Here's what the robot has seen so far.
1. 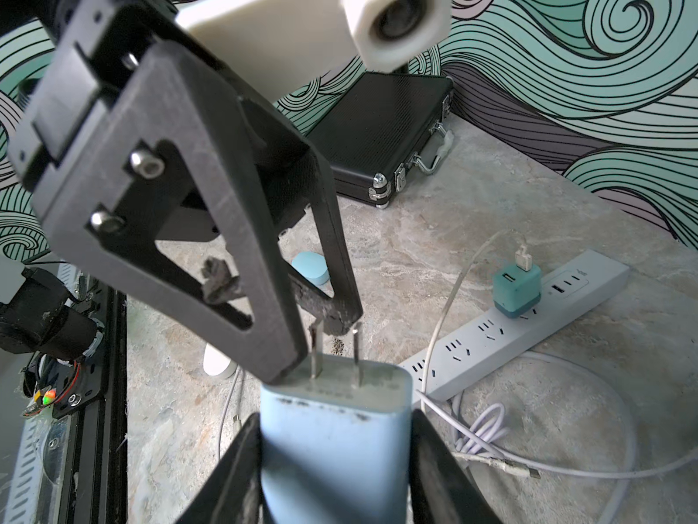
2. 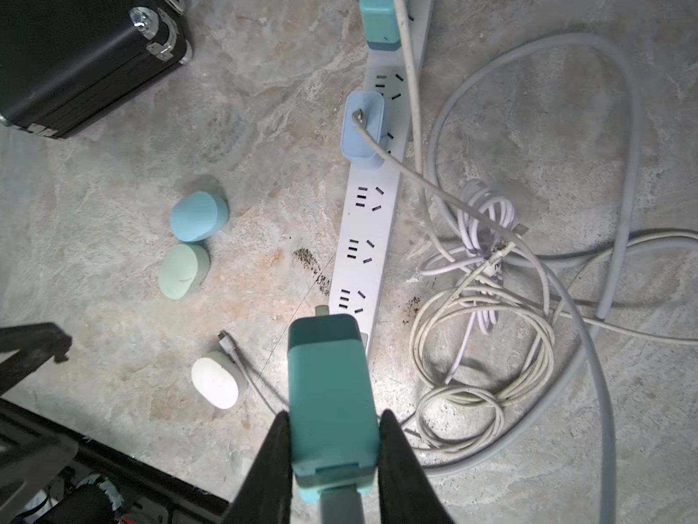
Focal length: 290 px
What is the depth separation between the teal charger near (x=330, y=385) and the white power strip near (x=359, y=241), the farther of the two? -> 0.167 m
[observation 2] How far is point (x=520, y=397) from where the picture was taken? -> 0.267 m
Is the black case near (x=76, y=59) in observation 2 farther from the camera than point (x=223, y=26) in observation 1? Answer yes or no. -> yes
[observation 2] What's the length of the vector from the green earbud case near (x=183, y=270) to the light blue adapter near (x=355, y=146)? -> 0.211 m
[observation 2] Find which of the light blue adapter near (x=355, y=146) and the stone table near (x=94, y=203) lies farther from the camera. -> the stone table
